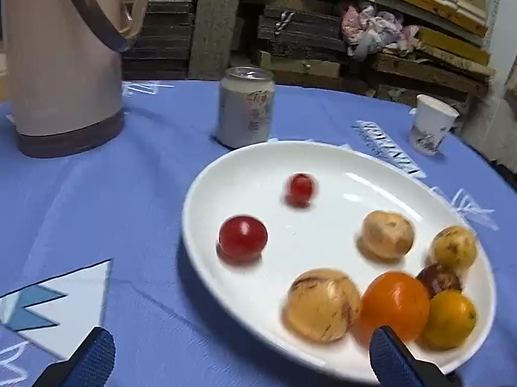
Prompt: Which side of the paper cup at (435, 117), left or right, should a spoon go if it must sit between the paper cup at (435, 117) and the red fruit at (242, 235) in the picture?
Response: Left

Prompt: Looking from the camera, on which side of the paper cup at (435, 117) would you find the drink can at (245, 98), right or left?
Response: Left

